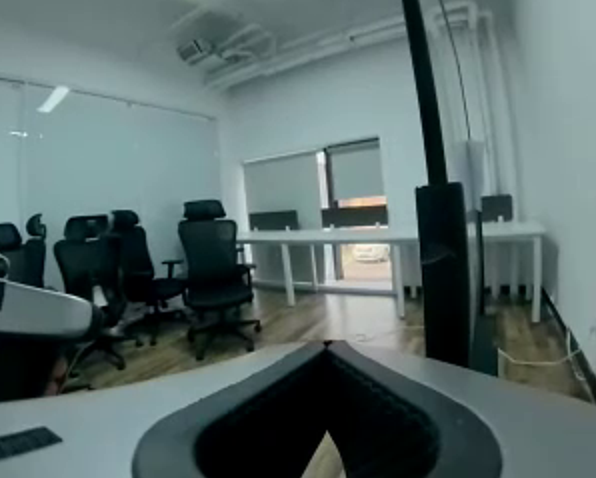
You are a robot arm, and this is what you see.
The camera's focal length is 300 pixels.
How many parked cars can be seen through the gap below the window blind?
One car
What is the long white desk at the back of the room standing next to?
The long white desk is next to the window.
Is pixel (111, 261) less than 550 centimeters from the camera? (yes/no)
yes
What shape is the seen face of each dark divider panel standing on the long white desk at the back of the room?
Rectangular
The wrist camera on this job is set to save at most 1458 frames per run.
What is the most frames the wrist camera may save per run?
1458 frames
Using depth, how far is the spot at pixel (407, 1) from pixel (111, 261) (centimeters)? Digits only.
264
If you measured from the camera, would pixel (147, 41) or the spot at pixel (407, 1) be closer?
spot at pixel (407, 1)
